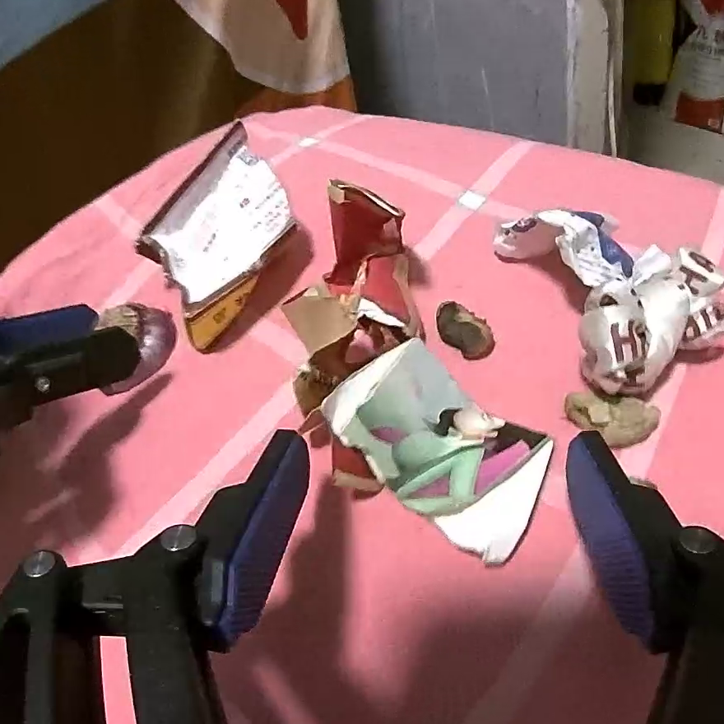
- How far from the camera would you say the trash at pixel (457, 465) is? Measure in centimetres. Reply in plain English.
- Measured from the camera, the trash at pixel (457, 465) is 13.1 cm away.
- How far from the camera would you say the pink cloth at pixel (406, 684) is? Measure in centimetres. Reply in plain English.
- Measured from the camera, the pink cloth at pixel (406, 684) is 9.3 cm away.
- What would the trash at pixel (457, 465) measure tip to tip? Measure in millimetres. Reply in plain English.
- The object referred to as the trash at pixel (457, 465) is roughly 59 mm long.
